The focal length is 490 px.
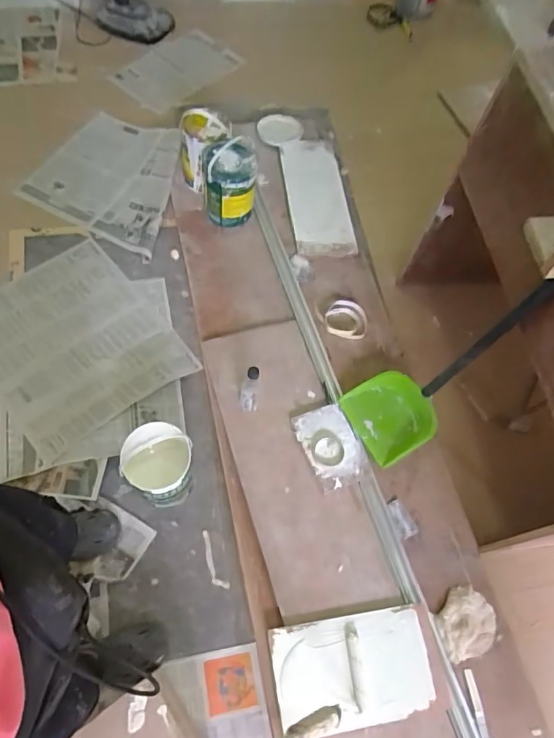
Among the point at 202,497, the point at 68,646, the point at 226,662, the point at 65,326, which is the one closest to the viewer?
the point at 68,646

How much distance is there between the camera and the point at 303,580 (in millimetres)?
1211

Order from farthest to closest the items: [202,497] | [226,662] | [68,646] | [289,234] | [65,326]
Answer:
[289,234]
[65,326]
[202,497]
[226,662]
[68,646]

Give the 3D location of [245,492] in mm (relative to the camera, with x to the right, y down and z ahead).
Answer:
(-91, 352, 1356)

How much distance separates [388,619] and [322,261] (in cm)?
125.2

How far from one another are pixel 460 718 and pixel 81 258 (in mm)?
1780

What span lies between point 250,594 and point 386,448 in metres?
0.557

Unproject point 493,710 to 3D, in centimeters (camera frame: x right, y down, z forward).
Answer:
(52.6, 83.3, 114.2)

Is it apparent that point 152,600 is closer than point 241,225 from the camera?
Yes

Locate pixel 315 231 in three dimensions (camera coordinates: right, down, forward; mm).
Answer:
(136, -485, 1808)

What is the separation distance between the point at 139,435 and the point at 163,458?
14.2 centimetres

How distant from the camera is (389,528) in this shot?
130.8cm

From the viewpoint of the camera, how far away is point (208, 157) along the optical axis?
1.748m

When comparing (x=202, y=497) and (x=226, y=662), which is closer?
(x=226, y=662)

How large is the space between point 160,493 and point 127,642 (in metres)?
0.359

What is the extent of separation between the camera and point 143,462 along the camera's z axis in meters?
1.241

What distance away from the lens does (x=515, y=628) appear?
126.4 cm

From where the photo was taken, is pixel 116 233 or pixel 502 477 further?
pixel 116 233

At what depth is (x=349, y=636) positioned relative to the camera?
1.139 meters

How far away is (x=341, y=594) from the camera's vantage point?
46.91 inches

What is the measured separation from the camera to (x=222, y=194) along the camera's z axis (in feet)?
5.542

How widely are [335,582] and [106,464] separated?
0.692 m

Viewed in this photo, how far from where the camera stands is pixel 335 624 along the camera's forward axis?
1.153 metres
